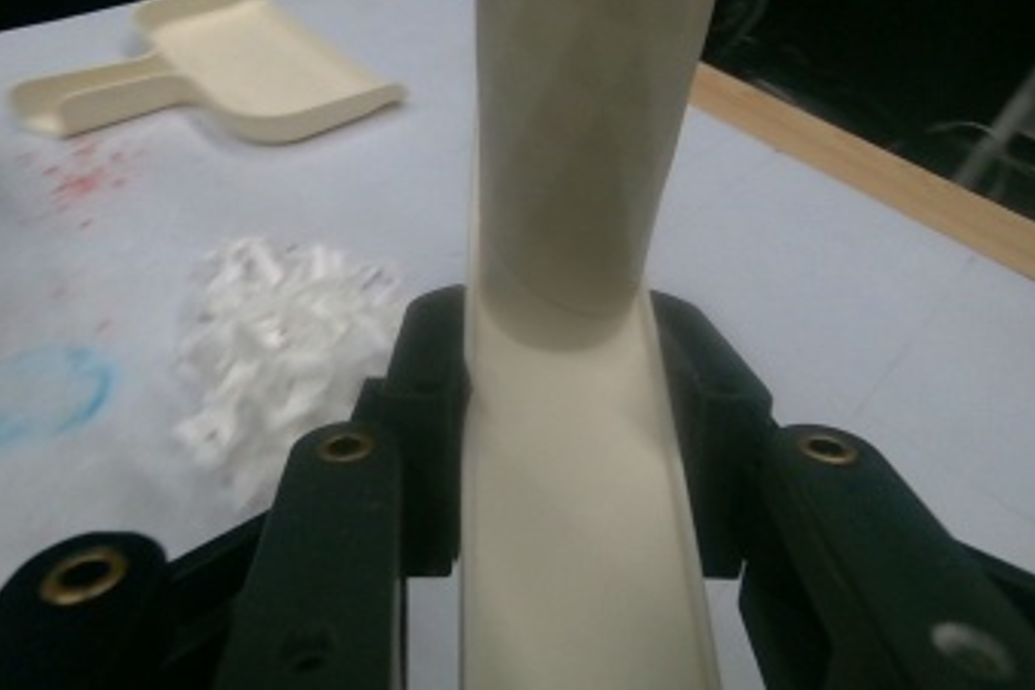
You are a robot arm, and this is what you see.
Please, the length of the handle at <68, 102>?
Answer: Around 8.3 centimeters, longest side.
